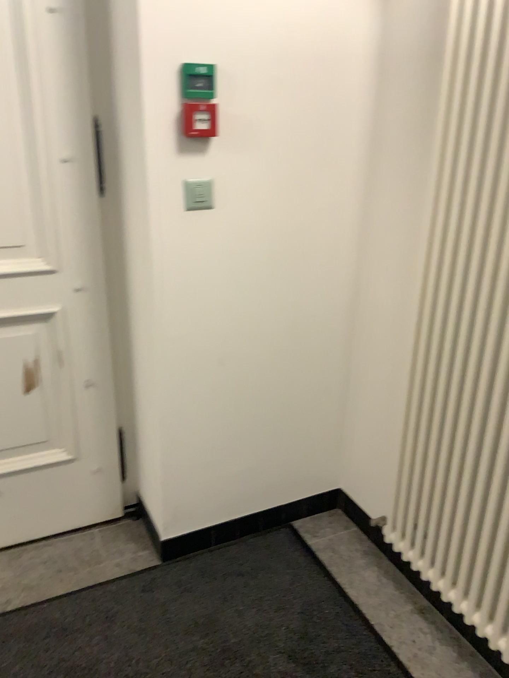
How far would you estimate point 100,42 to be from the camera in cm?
170

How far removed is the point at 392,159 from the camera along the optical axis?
5.81 feet

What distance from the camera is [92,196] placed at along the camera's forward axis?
5.96 ft

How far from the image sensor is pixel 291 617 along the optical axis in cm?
180

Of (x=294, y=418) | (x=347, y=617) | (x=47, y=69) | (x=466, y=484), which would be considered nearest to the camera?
(x=466, y=484)

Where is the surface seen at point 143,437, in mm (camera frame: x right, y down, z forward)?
(-396, 379, 2031)

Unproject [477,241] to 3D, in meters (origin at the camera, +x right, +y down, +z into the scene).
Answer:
(0.55, -0.22, 1.38)

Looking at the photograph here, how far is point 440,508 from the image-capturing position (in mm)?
1636

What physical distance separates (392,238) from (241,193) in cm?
51

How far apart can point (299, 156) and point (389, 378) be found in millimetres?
798

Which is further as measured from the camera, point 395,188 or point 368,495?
point 368,495

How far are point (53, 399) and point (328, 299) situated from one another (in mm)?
1033

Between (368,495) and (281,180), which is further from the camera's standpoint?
(368,495)

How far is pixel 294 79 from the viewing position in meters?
1.69

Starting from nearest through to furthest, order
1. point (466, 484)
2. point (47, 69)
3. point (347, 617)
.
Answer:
point (466, 484) → point (47, 69) → point (347, 617)

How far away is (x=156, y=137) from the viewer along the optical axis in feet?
5.17

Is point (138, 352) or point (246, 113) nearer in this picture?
point (246, 113)

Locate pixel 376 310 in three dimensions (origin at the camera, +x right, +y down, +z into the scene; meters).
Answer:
(0.42, -0.07, 1.95)

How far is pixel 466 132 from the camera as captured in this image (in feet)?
4.54

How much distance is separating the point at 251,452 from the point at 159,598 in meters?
0.57

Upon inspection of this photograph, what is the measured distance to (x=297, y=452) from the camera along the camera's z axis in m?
2.17

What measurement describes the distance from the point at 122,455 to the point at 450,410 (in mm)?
1282

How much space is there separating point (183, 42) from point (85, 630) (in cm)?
174
